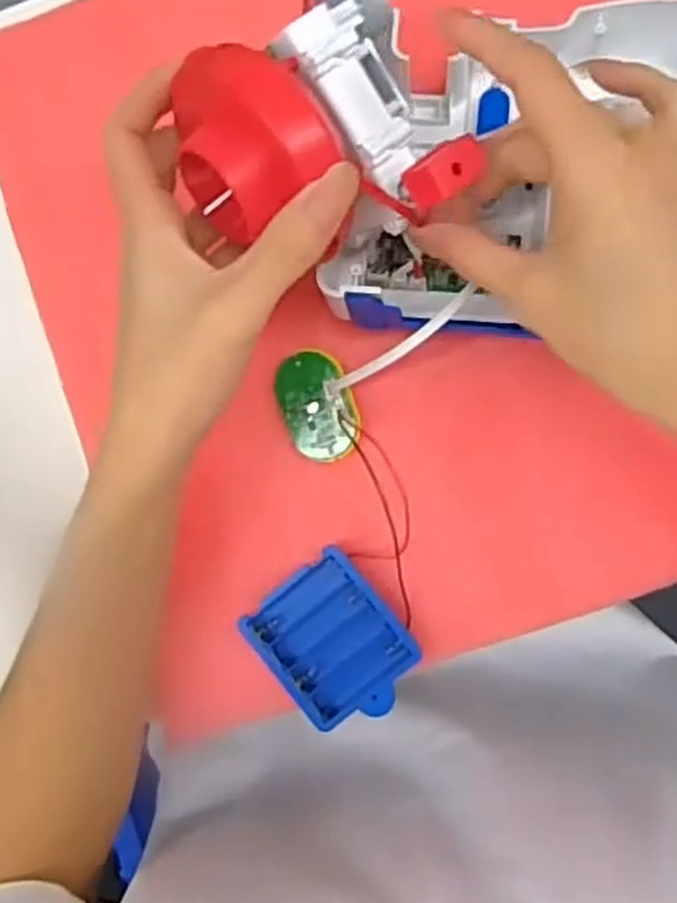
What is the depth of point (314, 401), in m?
0.397
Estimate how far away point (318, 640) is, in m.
0.403
